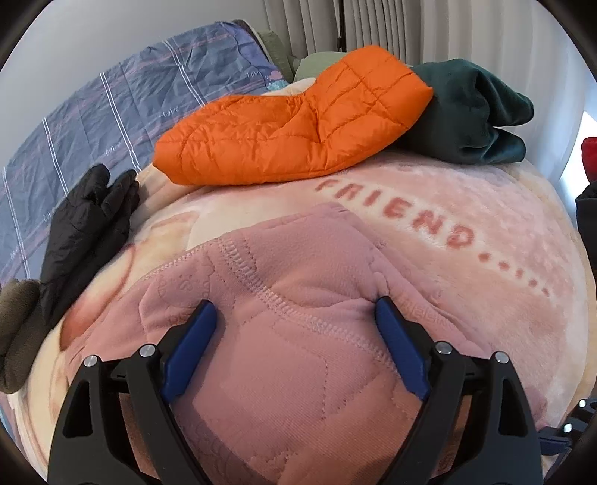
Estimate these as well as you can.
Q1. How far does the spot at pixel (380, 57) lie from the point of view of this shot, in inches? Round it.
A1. 9 inches

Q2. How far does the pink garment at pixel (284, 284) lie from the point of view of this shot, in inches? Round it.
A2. 5 inches

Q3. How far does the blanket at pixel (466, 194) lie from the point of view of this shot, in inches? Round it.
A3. 8 inches

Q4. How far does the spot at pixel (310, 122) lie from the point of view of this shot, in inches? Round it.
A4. 12 inches

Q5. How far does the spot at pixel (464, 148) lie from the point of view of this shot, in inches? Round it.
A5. 8 inches

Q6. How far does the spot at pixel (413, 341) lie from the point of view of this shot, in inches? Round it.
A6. 3 inches

